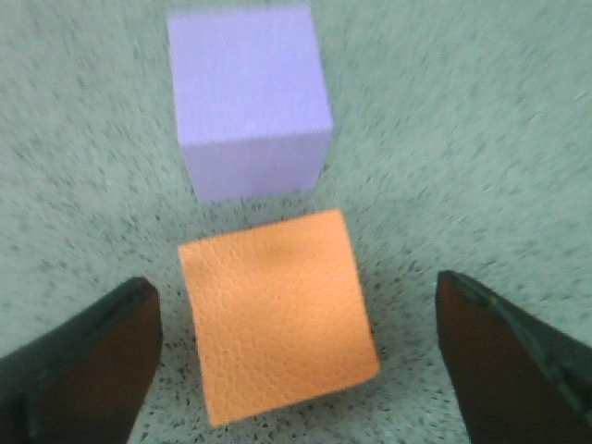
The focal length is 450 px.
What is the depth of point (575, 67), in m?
0.28
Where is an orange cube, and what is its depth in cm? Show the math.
Pixel: (282, 326)
Edge pixels: (256, 228), (296, 402)
Apparent span = √((296 - 256)² + (402 - 228)²) = 179 px
Physical span ≈ 5.8 cm
Distance from the camera = focal length · physical span / apparent span = 450 · 5.8 / 179 = 14.6 cm
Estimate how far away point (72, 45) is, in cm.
25.5
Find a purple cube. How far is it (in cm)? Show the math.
Pixel: (255, 120)
Edge pixels: (176, 108), (326, 95)
Apparent span = √((326 - 176)² + (108 - 95)²) = 151 px
Physical span ≈ 6.0 cm
Distance from the camera = focal length · physical span / apparent span = 450 · 6.0 / 151 = 17.9 cm
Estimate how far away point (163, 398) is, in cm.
19.4
